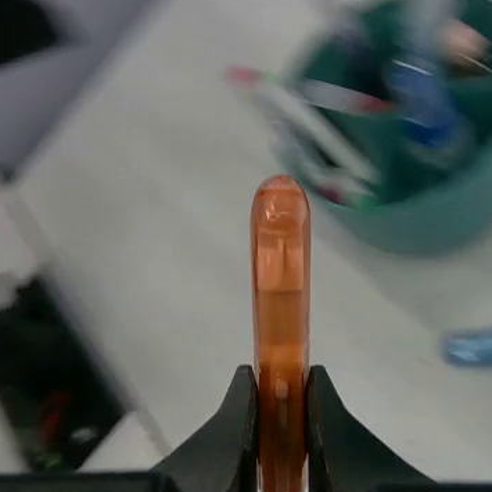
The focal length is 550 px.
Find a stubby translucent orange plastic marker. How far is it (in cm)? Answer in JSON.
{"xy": [279, 214], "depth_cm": 10.6}
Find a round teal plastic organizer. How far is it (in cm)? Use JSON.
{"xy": [434, 212], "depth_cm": 28.6}
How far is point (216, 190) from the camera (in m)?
0.491
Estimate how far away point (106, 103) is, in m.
0.612
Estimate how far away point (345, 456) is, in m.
0.082
